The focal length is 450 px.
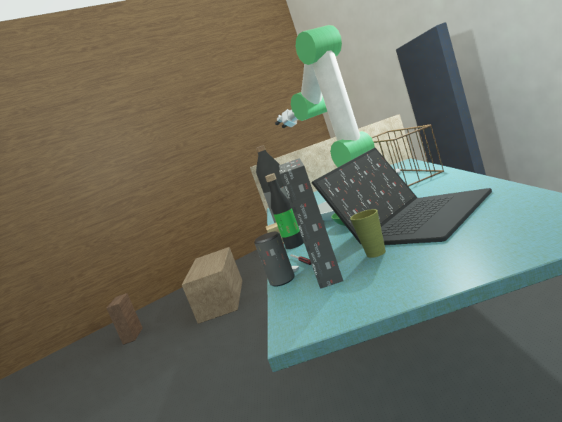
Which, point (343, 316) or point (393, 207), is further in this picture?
point (393, 207)

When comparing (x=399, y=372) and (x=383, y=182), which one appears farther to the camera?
(x=399, y=372)

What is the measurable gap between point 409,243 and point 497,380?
34.36 inches

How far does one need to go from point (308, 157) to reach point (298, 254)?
3.069 ft

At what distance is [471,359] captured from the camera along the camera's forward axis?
1.74m

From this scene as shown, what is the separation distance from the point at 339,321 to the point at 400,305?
11.1cm

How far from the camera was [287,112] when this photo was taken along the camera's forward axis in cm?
188.6

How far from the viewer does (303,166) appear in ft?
3.05

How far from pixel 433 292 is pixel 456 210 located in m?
0.41

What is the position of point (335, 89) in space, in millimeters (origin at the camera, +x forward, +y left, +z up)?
(1552, -189, 421)

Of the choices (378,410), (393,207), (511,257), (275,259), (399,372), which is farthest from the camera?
(399,372)

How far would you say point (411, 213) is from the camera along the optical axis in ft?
4.08

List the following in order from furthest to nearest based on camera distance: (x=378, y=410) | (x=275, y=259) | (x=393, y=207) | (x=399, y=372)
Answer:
(x=399, y=372) → (x=378, y=410) → (x=393, y=207) → (x=275, y=259)

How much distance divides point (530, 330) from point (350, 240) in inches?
41.25

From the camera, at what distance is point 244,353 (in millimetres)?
2434

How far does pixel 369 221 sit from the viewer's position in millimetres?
1026

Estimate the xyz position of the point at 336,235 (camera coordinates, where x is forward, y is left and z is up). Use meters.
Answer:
(1.336, -0.165, -0.072)

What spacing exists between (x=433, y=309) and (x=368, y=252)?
0.31m

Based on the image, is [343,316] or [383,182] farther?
[383,182]

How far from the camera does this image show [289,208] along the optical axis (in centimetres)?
134.1

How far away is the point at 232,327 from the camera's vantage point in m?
2.83

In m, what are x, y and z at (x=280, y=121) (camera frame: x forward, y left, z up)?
(1.915, 0.002, 0.383)

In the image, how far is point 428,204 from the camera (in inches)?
50.04
